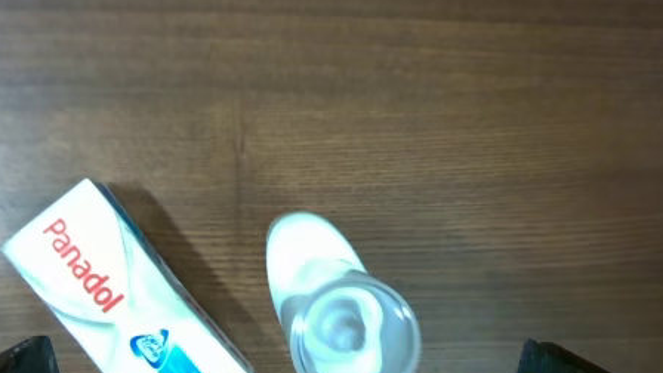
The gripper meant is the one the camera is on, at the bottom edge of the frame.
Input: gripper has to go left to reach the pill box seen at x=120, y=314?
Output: Yes.
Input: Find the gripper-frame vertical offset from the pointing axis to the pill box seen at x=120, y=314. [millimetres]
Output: 66 millimeters down.
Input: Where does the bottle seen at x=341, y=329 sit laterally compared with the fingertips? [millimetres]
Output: 9 millimeters to the right.
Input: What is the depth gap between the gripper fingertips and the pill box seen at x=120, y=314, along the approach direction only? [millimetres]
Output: 94 millimeters.
